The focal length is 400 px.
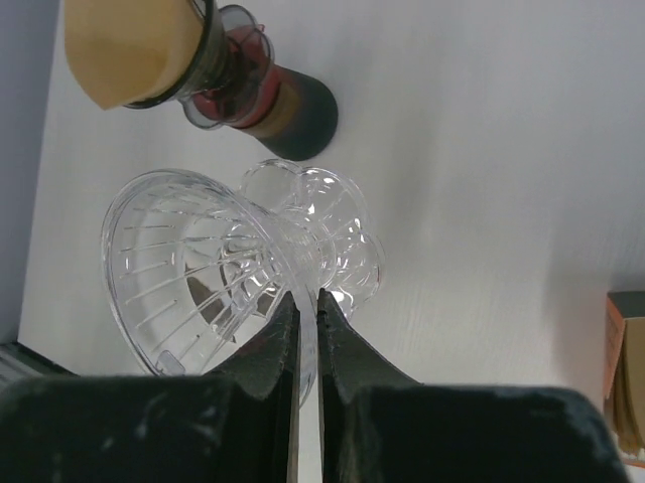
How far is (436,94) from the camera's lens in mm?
373

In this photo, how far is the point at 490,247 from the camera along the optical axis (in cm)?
35.3

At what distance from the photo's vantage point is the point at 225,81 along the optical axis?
29.9 cm

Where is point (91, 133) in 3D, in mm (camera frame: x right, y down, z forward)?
(-347, -168, 586)

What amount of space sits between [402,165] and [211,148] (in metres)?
0.24

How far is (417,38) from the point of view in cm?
38.0

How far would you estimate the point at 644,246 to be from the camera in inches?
12.03

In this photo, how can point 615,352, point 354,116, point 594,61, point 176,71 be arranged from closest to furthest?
point 176,71, point 615,352, point 594,61, point 354,116

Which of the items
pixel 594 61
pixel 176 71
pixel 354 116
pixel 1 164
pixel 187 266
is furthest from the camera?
pixel 1 164

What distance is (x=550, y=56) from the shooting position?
332 mm

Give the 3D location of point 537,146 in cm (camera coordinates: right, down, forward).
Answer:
(18.5, -8.5, 33.7)

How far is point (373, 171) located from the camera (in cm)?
40.0

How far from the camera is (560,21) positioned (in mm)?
329

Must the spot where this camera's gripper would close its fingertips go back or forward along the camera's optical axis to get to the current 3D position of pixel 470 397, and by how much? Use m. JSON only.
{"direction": "back", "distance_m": 0.116}

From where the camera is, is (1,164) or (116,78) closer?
(116,78)

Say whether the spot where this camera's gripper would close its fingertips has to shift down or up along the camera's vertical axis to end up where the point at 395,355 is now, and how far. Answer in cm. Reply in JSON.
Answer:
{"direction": "down", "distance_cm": 9.0}

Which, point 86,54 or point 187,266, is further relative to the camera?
point 86,54

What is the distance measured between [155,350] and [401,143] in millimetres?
296

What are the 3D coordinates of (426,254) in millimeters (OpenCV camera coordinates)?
(100, 9, 377)

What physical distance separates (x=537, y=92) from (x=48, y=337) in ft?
2.46

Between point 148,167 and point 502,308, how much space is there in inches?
18.38

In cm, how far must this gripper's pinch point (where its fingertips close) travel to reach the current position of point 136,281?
9.1

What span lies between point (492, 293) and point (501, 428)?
0.35 m

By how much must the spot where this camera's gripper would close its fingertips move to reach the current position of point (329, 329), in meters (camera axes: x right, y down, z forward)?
(0.005, 0.002, -0.046)

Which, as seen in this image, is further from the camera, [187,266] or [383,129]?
[383,129]

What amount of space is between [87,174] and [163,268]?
0.50 m

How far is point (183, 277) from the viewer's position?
19.9cm
